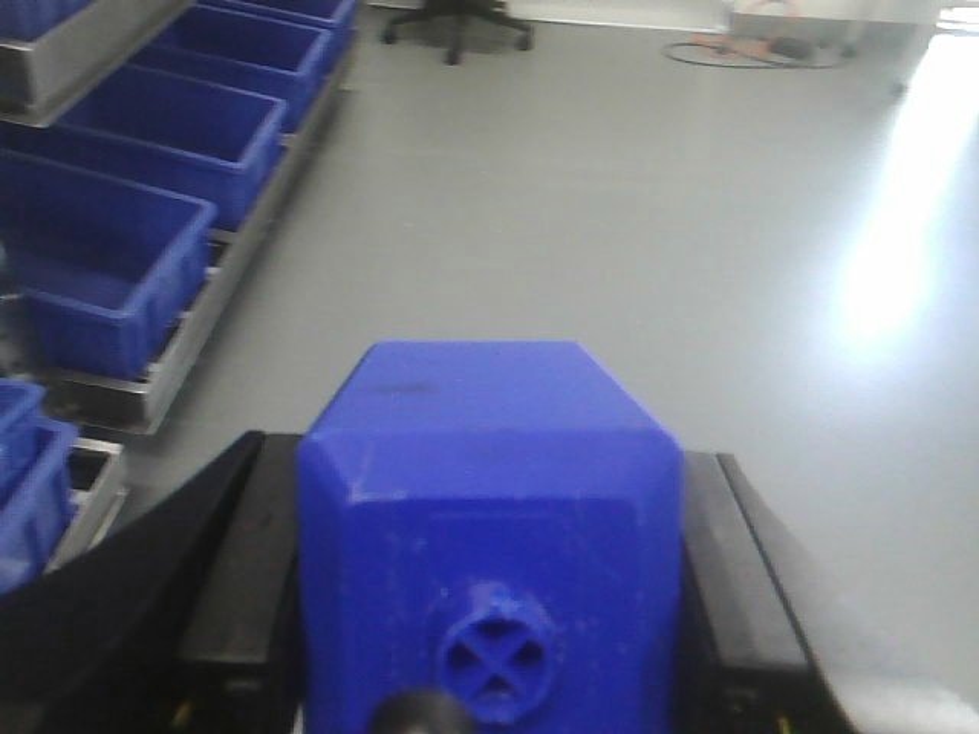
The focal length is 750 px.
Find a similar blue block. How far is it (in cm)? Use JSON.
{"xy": [491, 490], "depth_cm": 8.1}
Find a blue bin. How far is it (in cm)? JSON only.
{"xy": [107, 253], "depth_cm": 145.6}
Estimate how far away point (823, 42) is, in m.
3.333
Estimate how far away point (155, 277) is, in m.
1.234
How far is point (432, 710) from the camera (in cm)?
6.8
